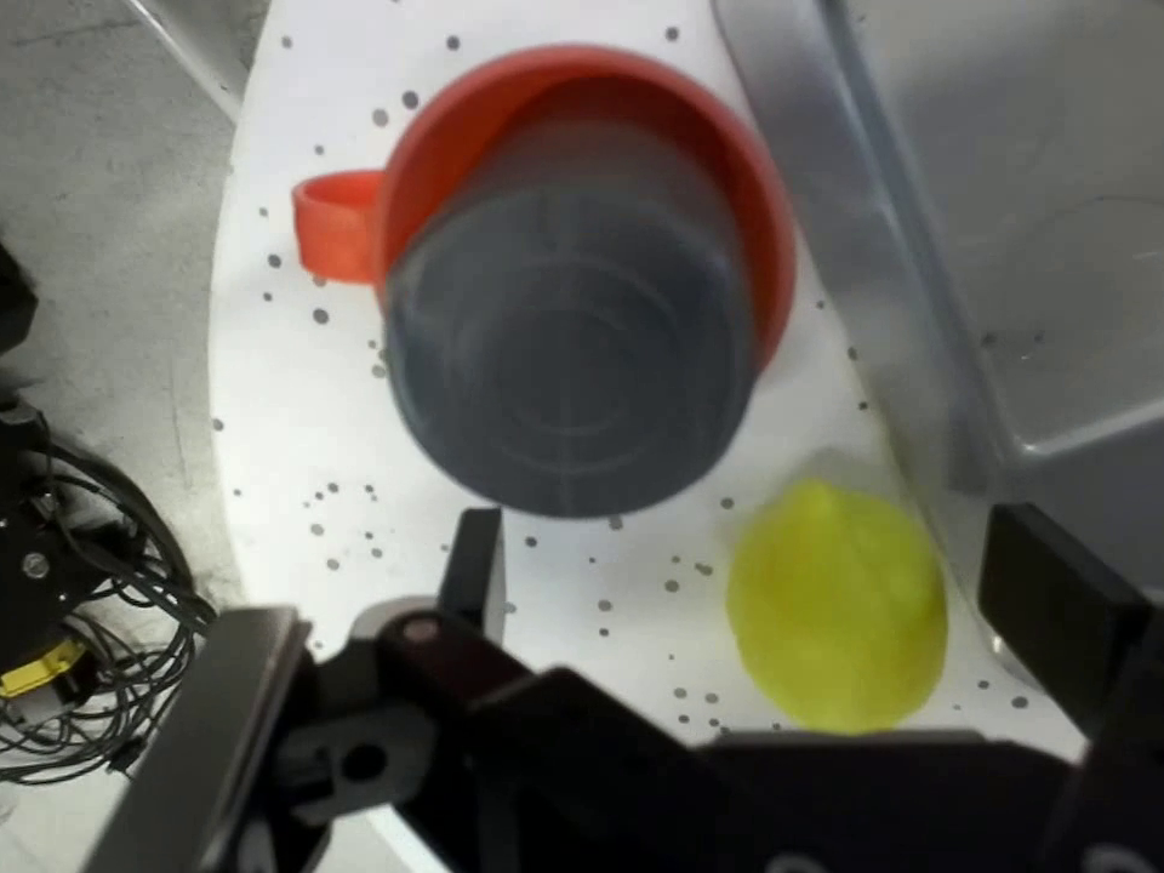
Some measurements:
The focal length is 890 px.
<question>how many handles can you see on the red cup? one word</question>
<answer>one</answer>
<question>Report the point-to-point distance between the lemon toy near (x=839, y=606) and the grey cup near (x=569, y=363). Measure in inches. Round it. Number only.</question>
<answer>3</answer>
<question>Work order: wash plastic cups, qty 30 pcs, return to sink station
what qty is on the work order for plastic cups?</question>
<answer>30 pcs</answer>
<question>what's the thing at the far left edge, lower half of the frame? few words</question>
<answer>black equipment with tangled cables</answer>
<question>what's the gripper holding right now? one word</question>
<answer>nothing</answer>
